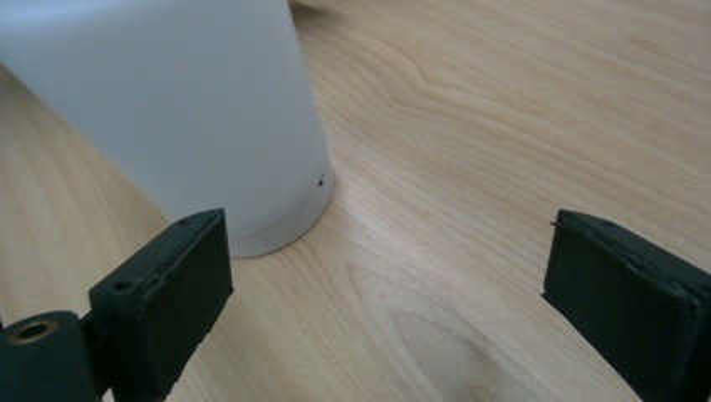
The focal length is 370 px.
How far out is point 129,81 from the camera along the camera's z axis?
9.2 centimetres

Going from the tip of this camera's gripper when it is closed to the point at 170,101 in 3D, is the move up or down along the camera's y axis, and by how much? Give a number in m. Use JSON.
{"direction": "up", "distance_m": 0.034}

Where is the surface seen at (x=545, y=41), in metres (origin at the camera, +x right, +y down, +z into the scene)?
(0.121, -0.102, 0.230)

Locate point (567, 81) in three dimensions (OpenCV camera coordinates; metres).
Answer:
(0.123, -0.069, 0.209)

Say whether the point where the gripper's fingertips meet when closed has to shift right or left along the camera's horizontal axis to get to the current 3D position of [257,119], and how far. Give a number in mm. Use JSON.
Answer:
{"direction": "left", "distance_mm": 41}

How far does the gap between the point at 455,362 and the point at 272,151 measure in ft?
0.347

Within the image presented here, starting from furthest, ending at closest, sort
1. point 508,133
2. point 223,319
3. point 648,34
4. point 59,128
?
point 59,128 > point 648,34 > point 508,133 > point 223,319

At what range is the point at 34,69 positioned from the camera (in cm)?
8.9

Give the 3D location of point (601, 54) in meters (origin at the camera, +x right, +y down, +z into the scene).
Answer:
(0.148, -0.088, 0.218)

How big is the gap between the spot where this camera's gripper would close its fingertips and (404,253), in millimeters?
57

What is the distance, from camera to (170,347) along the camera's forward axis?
2.60 inches

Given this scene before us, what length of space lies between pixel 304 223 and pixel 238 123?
67 millimetres

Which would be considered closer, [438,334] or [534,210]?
[438,334]

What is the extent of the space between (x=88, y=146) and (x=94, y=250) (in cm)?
8.2

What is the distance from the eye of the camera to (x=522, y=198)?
0.172 metres

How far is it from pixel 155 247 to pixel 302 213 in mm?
95

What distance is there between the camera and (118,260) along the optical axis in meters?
0.181

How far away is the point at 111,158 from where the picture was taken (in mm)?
119

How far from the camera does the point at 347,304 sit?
156mm

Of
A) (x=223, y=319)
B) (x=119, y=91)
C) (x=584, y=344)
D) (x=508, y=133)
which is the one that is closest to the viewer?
(x=119, y=91)

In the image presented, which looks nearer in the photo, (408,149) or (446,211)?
(446,211)

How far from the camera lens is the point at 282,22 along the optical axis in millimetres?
121

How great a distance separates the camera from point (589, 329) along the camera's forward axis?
3.17 inches

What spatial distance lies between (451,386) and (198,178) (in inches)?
4.67

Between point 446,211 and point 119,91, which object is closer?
point 119,91

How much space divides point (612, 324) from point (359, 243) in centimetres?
10.9

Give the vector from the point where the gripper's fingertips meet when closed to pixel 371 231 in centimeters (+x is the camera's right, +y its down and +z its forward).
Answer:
(-0.1, 0.8, 6.1)
